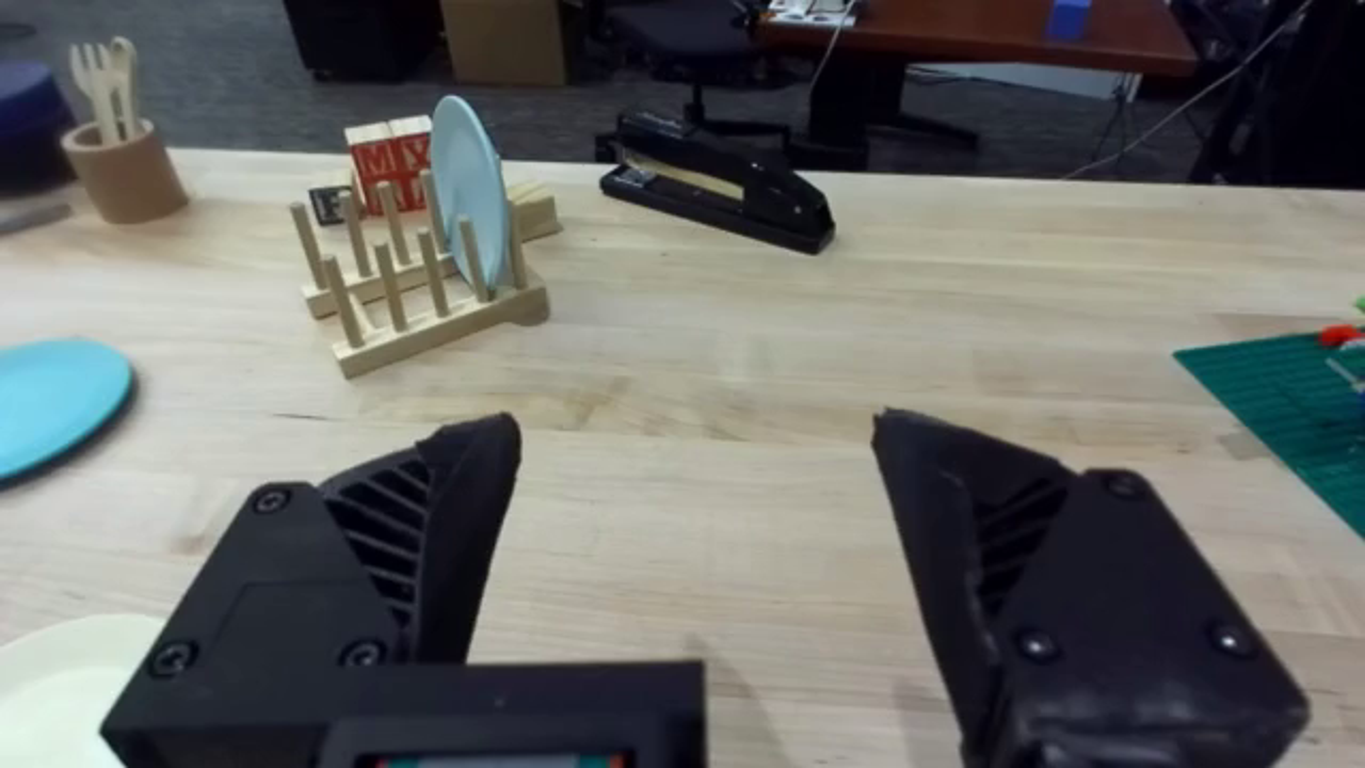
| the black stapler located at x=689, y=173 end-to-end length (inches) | 6.5 |
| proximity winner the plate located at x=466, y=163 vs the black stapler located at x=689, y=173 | plate |
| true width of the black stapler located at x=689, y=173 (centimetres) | 5.8 |
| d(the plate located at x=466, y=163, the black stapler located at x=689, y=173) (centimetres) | 17.6 |
